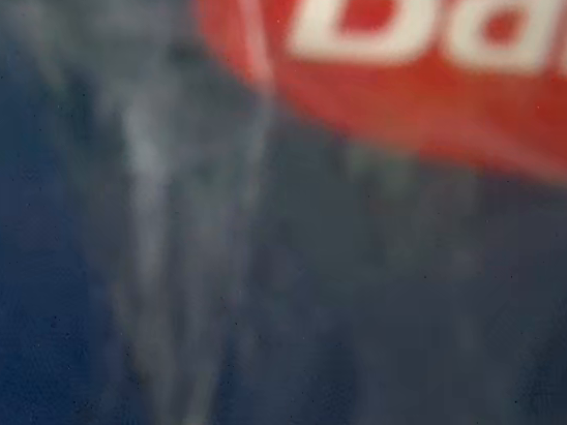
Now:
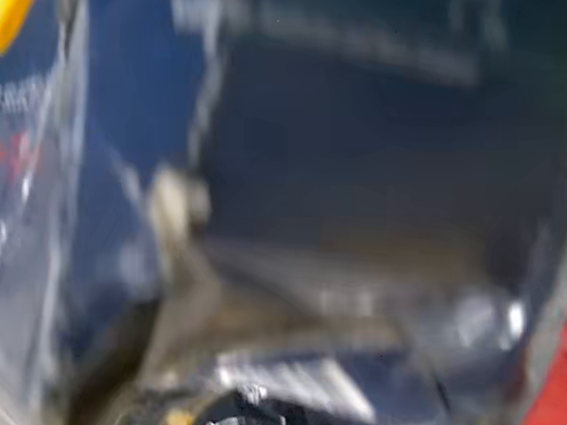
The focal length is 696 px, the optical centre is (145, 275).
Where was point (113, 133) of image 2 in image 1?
moved
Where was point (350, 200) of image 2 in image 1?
moved
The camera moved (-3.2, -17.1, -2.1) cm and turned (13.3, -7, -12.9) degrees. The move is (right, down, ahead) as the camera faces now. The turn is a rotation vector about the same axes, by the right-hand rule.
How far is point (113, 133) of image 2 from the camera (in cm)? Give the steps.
Match in image 1: it moved, so can't triangulate
Depth by eye ≈ 5.5 cm
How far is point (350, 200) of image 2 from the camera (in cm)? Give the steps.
Match in image 1: it moved, so can't triangulate
Depth by eye ≈ 6.0 cm
